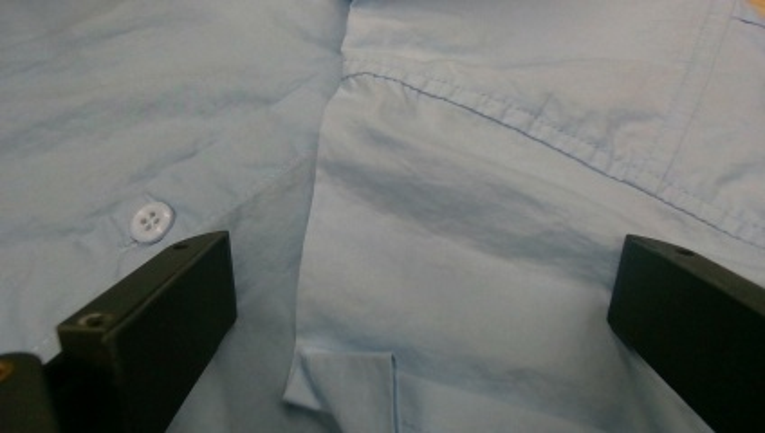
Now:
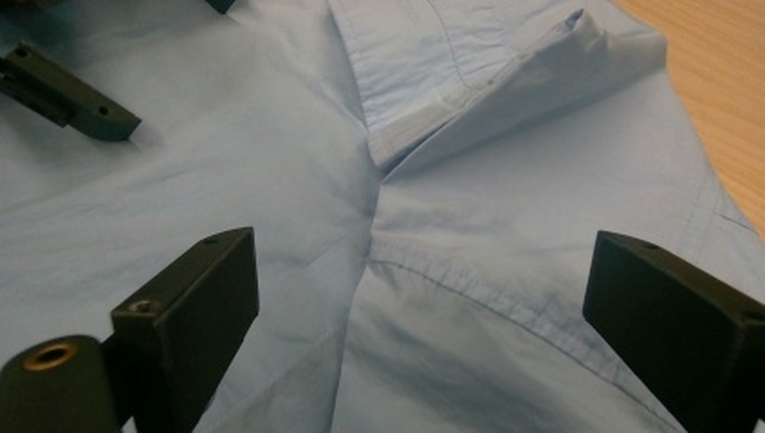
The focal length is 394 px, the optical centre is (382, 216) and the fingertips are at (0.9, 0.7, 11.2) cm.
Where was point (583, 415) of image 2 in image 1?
[590, 209]
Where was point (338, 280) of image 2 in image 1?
[309, 112]
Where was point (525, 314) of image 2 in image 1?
[520, 117]
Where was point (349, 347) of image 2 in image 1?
[321, 164]
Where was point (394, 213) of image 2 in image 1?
[367, 31]
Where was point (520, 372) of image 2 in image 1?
[517, 172]
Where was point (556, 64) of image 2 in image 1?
out of view
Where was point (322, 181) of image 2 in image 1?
[291, 30]
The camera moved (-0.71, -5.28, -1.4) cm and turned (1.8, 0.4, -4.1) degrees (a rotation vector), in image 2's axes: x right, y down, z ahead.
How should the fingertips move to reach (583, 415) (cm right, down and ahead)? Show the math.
Match in image 1: (590, 209)
Lens distortion: small
Without the rotation = (590, 209) rotated by (-1.8, -0.4, 4.1) degrees = (586, 236)
Shift in y = 236 − 415 = -179 px
Pixels from centre = 236 − 216 = 20 px
Depth = (focal length × move down − pixels from centre × move ahead) / shift = (394 × (-5.28) − 20 × (-1.4)) / (-179) = (-2080.32 − (-28)) / (-179) = -2052.32 / (-179) = 11.5 cm
Right of the camera = (x − centre x) × depth / focal length = (583 − 382) × 11.5 / 394 = 5.9 cm
Down from the camera = (y − centre y) × depth / focal length = (415 − 216) × 11.5 / 394 = 5.8 cm
From the fingertips = (right, down, depth) − fingertips = (5.9, 5.8, 11.5) − (0.9, 0.7, 11.2) = (5.0, 5.1, 0.3) cm
Between the fingers? no
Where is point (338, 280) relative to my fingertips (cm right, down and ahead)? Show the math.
Match in image 1: (309, 112)
Lens distortion: small
Without the rotation = (309, 112) rotated by (-1.8, -0.4, 4.1) degrees = (314, 120)
Shift in y = 120 − 280 = -160 px
Pixels from centre = 120 − 216 = -96 px
Depth = (focal length × move down − pixels from centre × move ahead) / shift = (394 × (-5.28) − (-96) × (-1.4)) / (-160) = (-2080.32 − 134.4) / (-160) = -2214.72 / (-160) = 13.8 cm
Right of the camera = (x − centre x) × depth / focal length = (338 − 382) × 13.8 / 394 = -1.5 cm
Down from the camera = (y − centre y) × depth / focal length = (280 − 216) × 13.8 / 394 = 2.2 cm
From the fingertips = (right, down, depth) − fingertips = (-1.5, 2.2, 13.8) − (0.9, 0.7, 11.2) = (-2.4, 1.5, 2.6) cm
Between the fingers? no
